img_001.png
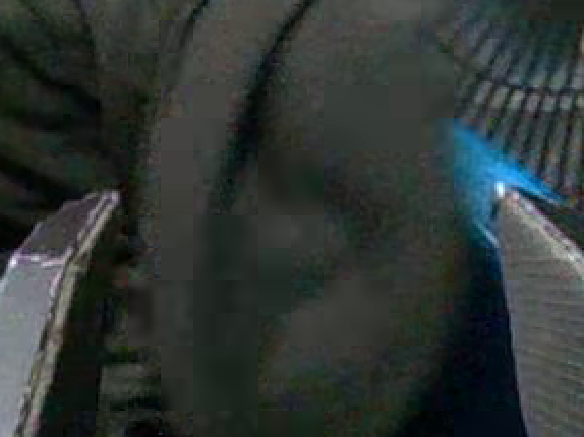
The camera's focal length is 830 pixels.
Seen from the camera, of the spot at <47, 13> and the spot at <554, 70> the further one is the spot at <554, 70>.
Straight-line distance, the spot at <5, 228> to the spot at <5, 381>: 19.4 centimetres.
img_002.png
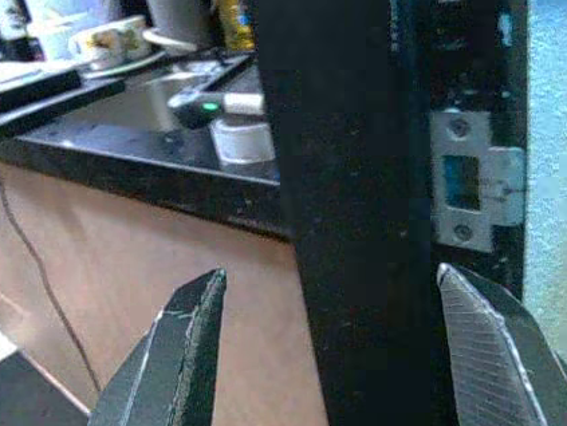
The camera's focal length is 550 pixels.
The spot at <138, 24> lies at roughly 114.4 centimetres from the camera.
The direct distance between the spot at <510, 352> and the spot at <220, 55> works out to 101.0 centimetres.
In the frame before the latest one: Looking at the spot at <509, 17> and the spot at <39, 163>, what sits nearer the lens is the spot at <39, 163>.
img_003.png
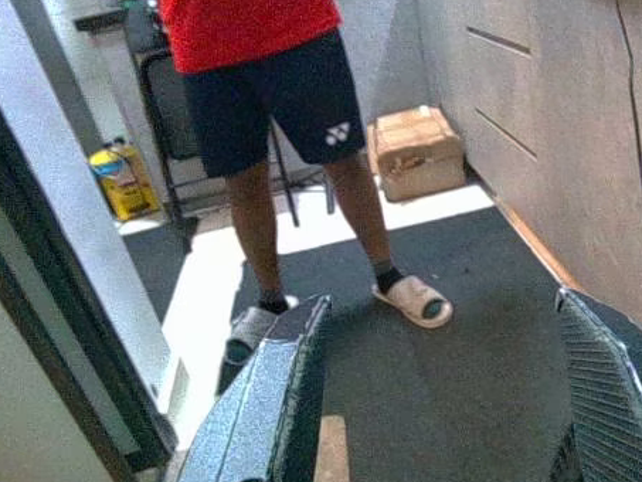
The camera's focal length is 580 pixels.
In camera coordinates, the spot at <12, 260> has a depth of 93.7 centimetres.
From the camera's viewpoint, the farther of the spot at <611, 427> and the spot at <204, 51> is the spot at <204, 51>.
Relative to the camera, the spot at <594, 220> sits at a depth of 109.0 centimetres.
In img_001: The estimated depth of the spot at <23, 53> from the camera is 21.9 centimetres.
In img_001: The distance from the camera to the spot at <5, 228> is 25.8 centimetres.
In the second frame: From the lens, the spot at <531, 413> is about 7.2 centimetres away.
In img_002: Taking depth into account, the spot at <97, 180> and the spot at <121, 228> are 6.9 centimetres apart.
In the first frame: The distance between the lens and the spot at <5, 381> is 7.5 centimetres.
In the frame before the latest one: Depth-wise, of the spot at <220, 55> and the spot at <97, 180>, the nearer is the spot at <97, 180>.
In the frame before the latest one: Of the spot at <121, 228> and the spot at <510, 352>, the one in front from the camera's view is the spot at <510, 352>.
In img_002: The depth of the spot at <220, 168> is 45.5 centimetres.
